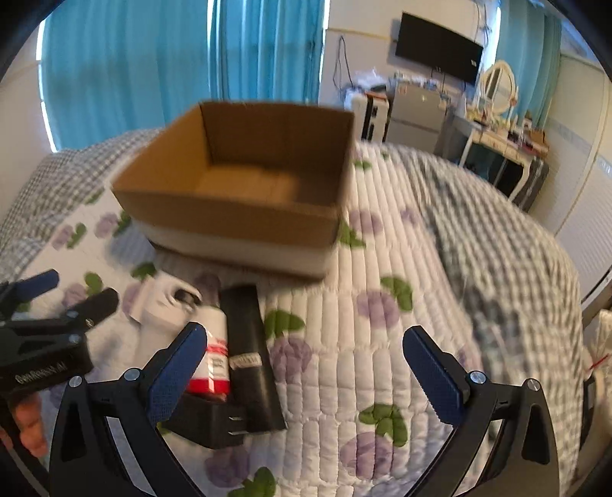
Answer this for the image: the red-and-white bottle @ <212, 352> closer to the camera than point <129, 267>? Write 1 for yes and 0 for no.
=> 1
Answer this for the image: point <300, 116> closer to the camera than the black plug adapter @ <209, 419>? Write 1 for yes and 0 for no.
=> 0
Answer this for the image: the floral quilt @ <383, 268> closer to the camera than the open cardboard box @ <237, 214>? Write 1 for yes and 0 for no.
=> 0
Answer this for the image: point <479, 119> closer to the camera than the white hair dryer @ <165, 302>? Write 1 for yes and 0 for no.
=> 0
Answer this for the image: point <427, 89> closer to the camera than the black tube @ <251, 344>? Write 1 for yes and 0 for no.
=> 0
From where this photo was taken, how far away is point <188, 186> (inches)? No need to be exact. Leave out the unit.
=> 11
